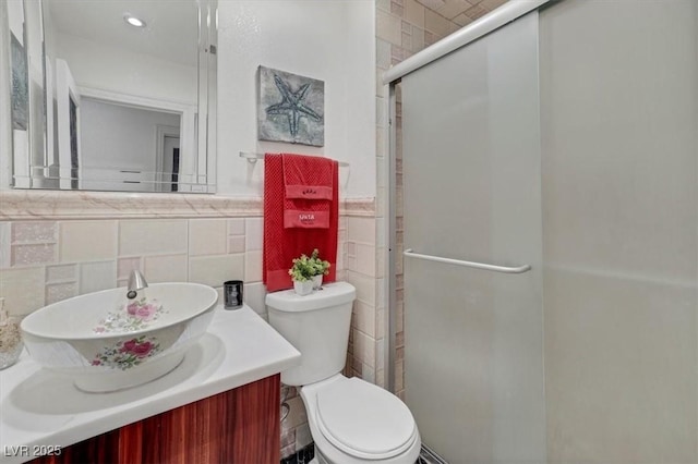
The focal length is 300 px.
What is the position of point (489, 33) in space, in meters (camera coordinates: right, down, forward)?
(0.51, -0.72, 1.11)

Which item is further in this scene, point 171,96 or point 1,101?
point 171,96

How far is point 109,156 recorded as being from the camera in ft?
3.63

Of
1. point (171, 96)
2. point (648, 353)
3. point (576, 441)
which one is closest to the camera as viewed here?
point (648, 353)

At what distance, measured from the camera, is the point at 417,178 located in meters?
1.40

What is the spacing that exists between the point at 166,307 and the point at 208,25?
45.4 inches

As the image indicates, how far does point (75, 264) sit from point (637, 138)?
1.78 meters

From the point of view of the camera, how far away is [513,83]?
105cm

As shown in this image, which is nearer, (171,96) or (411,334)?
(171,96)

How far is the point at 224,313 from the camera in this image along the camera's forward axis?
1188mm

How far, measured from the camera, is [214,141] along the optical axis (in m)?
1.30

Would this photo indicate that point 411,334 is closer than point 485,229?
No

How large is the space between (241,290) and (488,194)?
1048 millimetres

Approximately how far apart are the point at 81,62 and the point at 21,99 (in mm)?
227

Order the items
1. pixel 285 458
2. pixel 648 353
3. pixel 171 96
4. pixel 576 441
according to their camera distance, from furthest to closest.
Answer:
pixel 285 458
pixel 171 96
pixel 576 441
pixel 648 353

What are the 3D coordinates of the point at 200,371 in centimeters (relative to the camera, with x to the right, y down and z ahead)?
(-37, 35, 76)

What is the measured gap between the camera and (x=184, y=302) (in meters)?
1.05

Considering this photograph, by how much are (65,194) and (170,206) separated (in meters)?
0.30

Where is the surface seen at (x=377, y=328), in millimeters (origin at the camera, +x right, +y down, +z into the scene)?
(144, 480, 1515)

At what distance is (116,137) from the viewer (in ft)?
3.68

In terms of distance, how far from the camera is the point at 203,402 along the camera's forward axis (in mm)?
718

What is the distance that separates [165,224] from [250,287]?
434 mm

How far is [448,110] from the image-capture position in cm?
125
